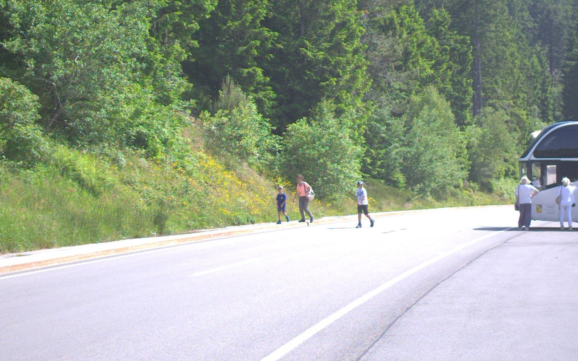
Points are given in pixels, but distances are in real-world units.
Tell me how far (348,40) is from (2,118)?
115 ft

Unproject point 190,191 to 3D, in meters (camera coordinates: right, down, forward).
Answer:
(-3.33, 0.37, 41.11)

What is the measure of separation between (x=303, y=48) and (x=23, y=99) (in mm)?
34462

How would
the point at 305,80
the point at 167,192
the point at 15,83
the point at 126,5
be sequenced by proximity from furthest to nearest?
the point at 305,80
the point at 126,5
the point at 167,192
the point at 15,83

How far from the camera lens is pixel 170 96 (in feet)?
151

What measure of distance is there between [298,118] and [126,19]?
2656 centimetres

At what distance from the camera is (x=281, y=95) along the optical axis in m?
63.6

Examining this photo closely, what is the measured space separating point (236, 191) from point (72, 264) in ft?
74.7

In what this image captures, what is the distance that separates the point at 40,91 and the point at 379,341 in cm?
2310

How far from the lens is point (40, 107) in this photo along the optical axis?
106 ft

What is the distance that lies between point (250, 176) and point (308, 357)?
40.3m

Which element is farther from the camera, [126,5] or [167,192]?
[126,5]

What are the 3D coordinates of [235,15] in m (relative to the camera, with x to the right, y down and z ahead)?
(-2.78, -8.56, 63.56)

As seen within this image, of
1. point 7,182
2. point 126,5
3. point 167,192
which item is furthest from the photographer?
point 126,5

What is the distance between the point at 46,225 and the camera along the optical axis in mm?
28716

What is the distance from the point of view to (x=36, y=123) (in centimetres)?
3335

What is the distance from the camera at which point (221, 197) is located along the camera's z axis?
143 feet

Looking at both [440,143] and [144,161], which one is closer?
[144,161]

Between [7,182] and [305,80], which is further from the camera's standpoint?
[305,80]

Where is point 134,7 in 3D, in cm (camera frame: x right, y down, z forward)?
(-496, -553, 3925)

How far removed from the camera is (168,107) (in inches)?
1688

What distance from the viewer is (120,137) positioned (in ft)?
135

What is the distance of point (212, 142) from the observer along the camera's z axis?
5019 centimetres
